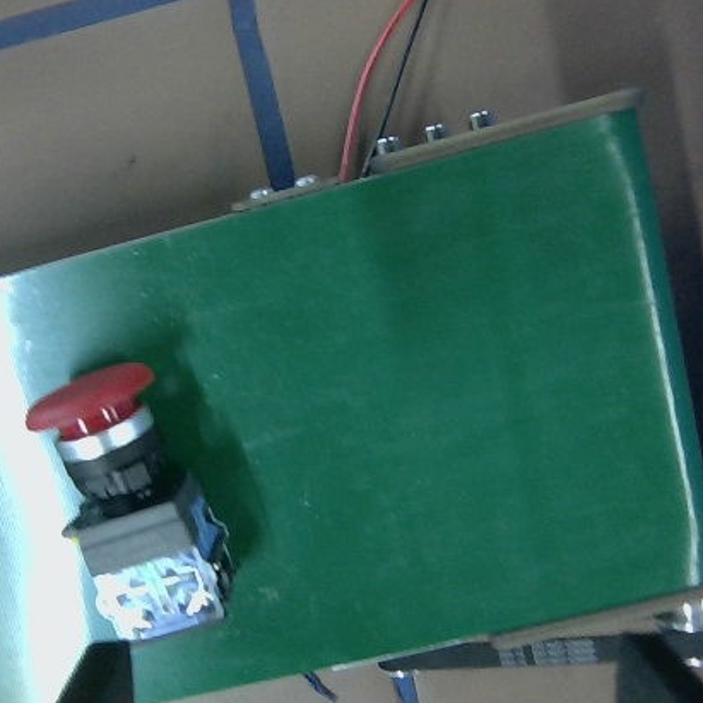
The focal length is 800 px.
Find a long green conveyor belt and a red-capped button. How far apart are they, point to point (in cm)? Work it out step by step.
Long green conveyor belt: pixel (419, 392), depth ~ 24.8 cm
Red-capped button: pixel (96, 401), depth ~ 23.0 cm
Gap across the image ~ 9.6 cm
Depth gap = 24.8 - 23.0 = 1.8 cm
Distance = sqrt(gap across the image**2 + depth gap**2) = sqrt(9.6**2 + 1.8**2) = 9.8 cm
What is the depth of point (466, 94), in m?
0.296
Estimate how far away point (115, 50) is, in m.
0.298
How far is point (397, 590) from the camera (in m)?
0.259
